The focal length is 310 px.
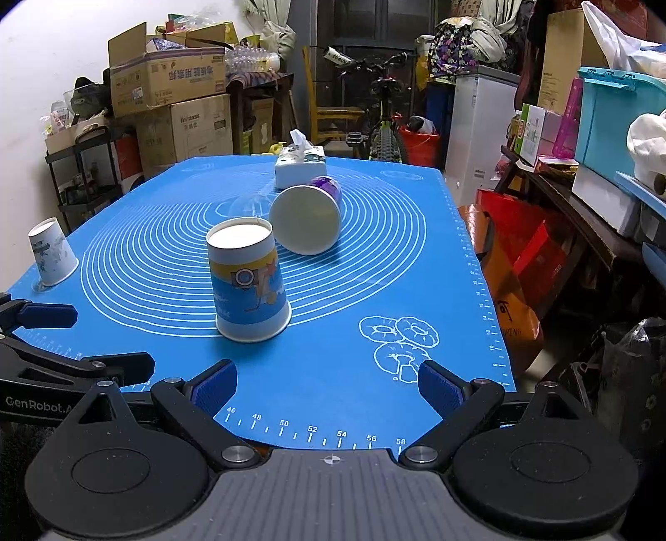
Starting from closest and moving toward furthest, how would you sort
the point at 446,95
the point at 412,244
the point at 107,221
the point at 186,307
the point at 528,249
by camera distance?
the point at 186,307 → the point at 412,244 → the point at 107,221 → the point at 528,249 → the point at 446,95

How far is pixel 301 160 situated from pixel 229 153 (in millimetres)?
1076

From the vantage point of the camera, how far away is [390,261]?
35.5 centimetres

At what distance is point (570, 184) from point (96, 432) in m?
1.045

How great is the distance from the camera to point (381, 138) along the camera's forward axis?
87.5cm

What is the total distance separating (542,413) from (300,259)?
0.310m

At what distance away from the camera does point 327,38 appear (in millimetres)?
2136

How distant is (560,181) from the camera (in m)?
0.704

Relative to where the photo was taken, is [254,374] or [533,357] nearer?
[254,374]

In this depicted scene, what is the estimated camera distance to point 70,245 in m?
0.394

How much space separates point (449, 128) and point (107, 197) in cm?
210.7

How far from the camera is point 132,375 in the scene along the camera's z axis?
0.475 ft

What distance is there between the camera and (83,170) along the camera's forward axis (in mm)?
854

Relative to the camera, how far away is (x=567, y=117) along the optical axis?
1.927 feet

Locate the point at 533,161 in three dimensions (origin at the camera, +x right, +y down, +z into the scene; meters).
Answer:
(0.676, -0.443, 0.816)

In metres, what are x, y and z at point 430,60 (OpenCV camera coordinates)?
(0.681, -1.600, 1.619)

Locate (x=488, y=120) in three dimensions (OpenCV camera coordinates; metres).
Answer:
(0.751, -0.829, 1.184)

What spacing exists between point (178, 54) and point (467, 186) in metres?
1.485

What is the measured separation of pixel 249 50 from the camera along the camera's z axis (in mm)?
1143

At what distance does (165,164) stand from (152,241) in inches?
36.80

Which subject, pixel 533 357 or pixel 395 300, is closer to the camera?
pixel 395 300

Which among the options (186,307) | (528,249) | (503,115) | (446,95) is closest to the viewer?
(186,307)

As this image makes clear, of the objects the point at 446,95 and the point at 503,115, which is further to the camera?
the point at 446,95
